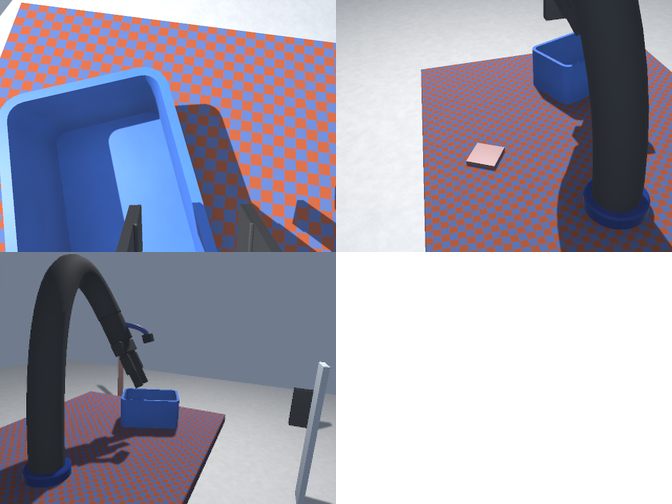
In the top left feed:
How far into the scene is point (123,19), counting from the camera?
[1] 11.9 centimeters [2] 18.4 centimeters [3] 44.5 centimeters [4] 28.6 centimeters
Answer: 4
What distance is the bin at pixel (98,170) from the camera at?
[1] 23.3 centimeters [2] 40.4 centimeters
Answer: 1
Is point (263,142) or is point (34,119) the farther one from the camera?
[1] point (34,119) [2] point (263,142)
Answer: 2
is point (303,144) closer than 20 centimeters to the camera
[1] No [2] Yes
Answer: 1
Tell me how far into the scene point (325,157) sits, measured from the camera.
[1] 24.5 centimeters [2] 8.2 centimeters [3] 14.2 centimeters
Answer: 1
distance from camera to point (63,9)?
[1] 6.7 centimeters [2] 28.9 centimeters [3] 13.9 centimeters [4] 3.2 centimeters
Answer: 2
